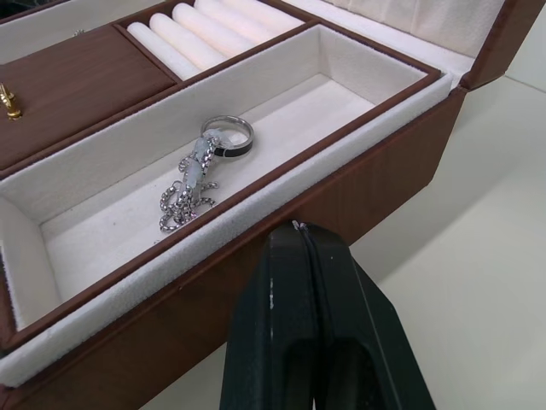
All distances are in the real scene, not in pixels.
Query: Kindly provide the distance between the point at 85,207 and the point at 251,52.
Result: 0.092 meters.
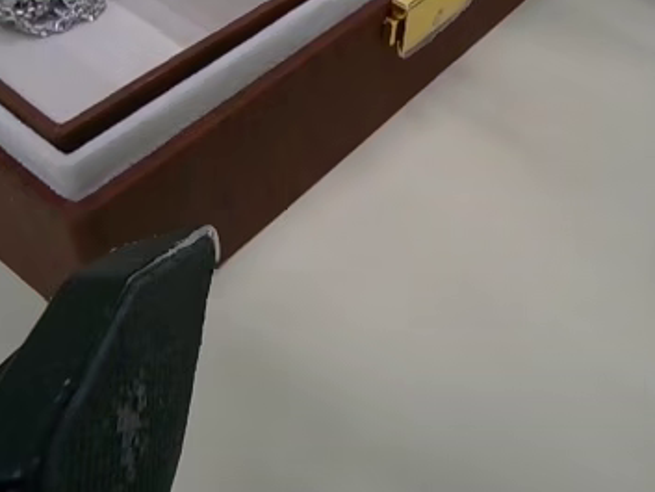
Query: Kindly provide the distance between the point at 333,67 and the bright gold metal clasp at 433,6.
Result: 0.036 meters.
